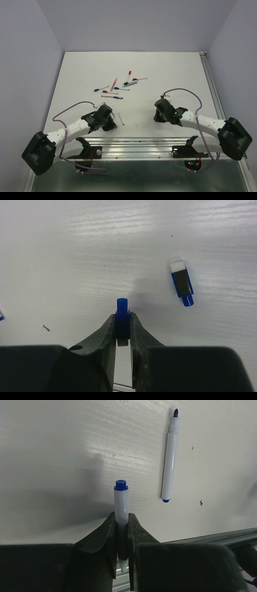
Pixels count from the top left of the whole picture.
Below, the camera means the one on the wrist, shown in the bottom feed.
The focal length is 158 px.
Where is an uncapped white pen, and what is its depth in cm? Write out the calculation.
Pixel: (169, 459)
Endpoints: (165, 502), (176, 408)
Apparent size = sqrt((176 - 165)^2 + (502 - 408)^2) = 95 px
Physical size ≈ 8.9 cm
Distance from the camera = focal length * physical size / apparent size = 158 * 8.9 / 95 = 14.8 cm
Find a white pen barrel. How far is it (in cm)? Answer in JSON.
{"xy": [121, 500], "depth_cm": 10.7}
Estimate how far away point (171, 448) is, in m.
0.135
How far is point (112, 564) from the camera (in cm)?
10.3
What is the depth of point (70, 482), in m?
0.115
